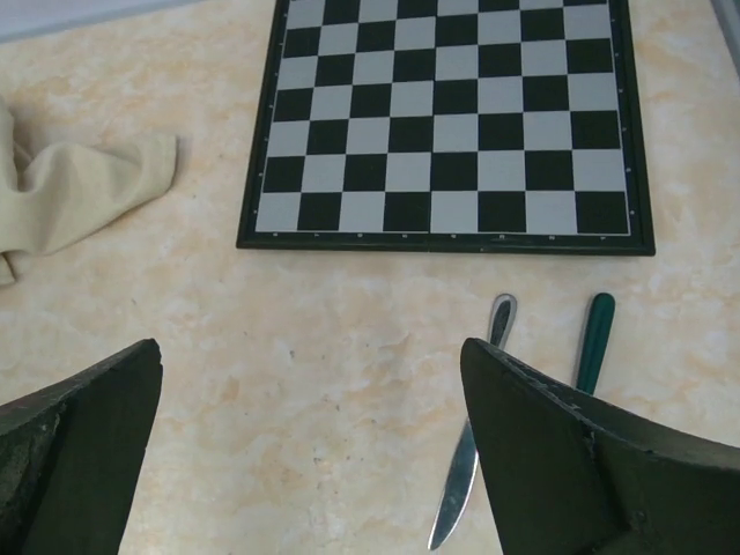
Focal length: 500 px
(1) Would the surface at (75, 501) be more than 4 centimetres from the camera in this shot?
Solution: yes
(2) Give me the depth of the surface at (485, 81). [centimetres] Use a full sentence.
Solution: Measured from the camera, the surface at (485, 81) is 43.3 centimetres away.
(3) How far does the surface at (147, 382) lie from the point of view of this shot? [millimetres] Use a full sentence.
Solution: In this image, the depth of the surface at (147, 382) is roughly 129 millimetres.
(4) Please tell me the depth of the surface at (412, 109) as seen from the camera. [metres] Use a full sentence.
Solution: The range from the camera to the surface at (412, 109) is 0.433 metres.
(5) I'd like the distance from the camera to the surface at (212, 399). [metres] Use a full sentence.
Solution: The z-distance from the camera to the surface at (212, 399) is 0.393 metres.
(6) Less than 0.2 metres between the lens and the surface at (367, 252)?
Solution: no
